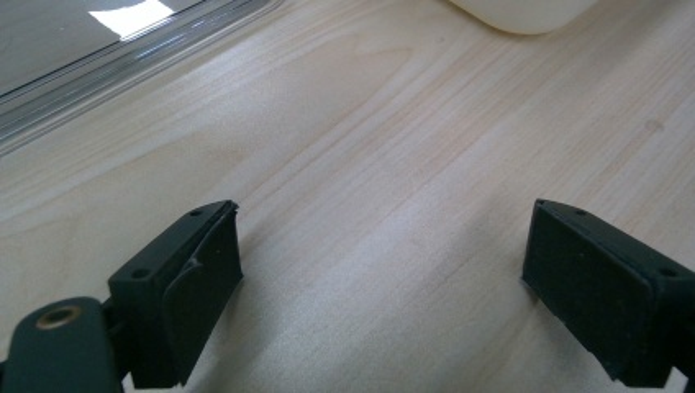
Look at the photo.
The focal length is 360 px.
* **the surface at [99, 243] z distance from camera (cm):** 10.5
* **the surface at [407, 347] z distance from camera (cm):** 9.2
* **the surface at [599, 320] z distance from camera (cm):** 6.3
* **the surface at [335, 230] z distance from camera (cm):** 10.8
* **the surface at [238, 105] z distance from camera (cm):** 13.1
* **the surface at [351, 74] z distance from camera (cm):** 13.9
